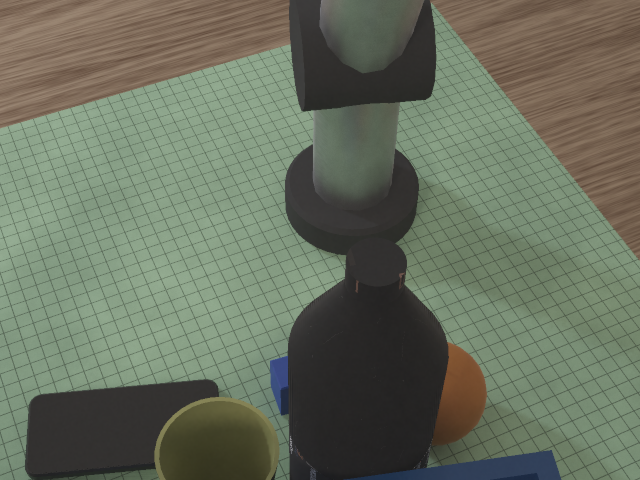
Any idea how far the bottle at (364, 372) is from the phone at (103, 427)?
A) 16.9 cm
B) 32.5 cm
B)
Any idea how far point (32, 437) is from point (355, 301)?
A) 9.2 cm
B) 23.4 cm
C) 37.3 cm
D) 14.7 cm
C)
Any idea how far point (258, 19) is from point (241, 452)?
A) 160.9 cm
B) 316.0 cm
C) 620.4 cm
A)
Any idea how far point (311, 276) is from point (354, 123)?
A) 8.0 cm
B) 14.9 cm
C) 2.3 cm
D) 4.3 cm
B)
camera to the bottle at (364, 372) distance pls
A) 53.6 cm
B) 27.0 cm
C) 13.6 cm
D) 106.4 cm
A)
Tell me the distance from the camera to the phone at (103, 427).
A) 47.0 cm
B) 133.6 cm
C) 79.3 cm
D) 27.9 cm
C)
Please report the distance between the lens and point (354, 123).
A) 81.3 cm
B) 165.6 cm
A)
Tell which is farther away: point (241, 452) or point (258, 19).
A) point (241, 452)
B) point (258, 19)
B)
